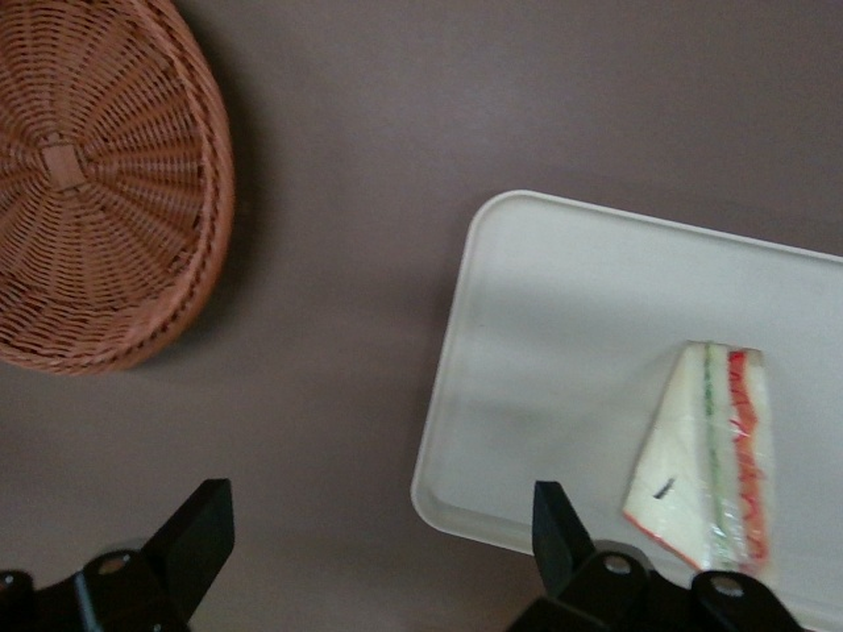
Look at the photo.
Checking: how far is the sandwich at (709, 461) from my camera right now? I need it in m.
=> 0.365 meters
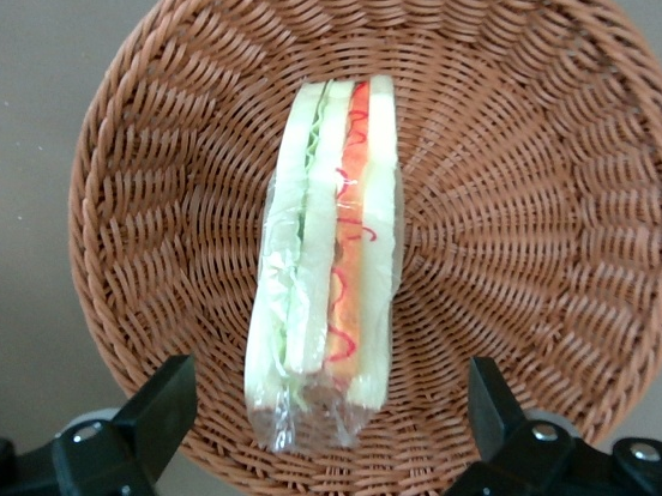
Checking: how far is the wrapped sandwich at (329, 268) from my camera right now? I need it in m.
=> 0.166 meters
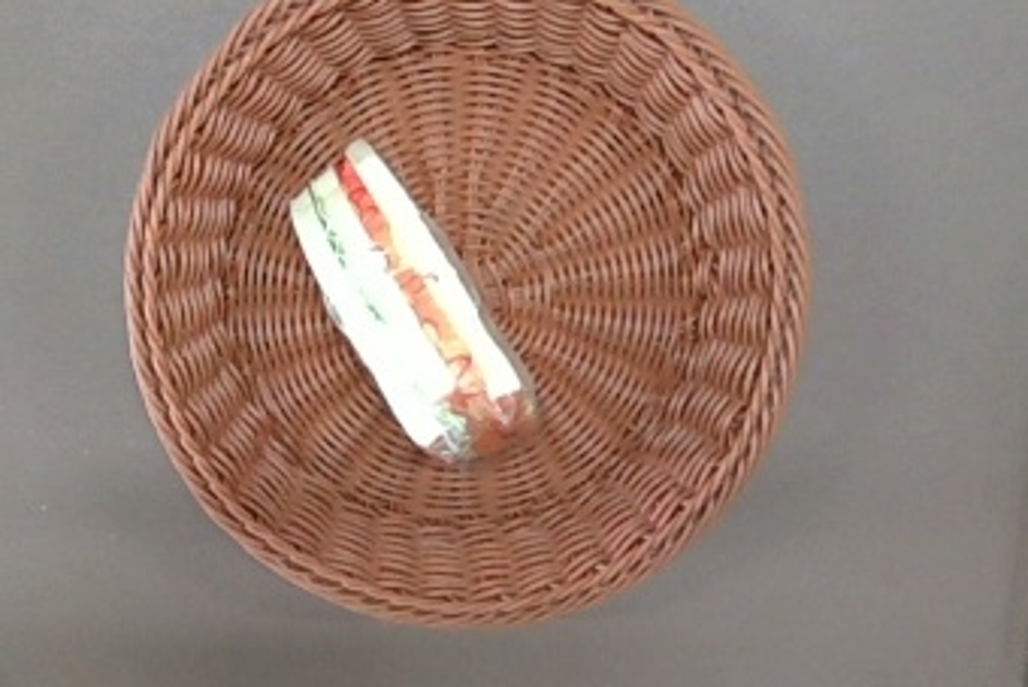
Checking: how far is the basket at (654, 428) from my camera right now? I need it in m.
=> 0.558 meters
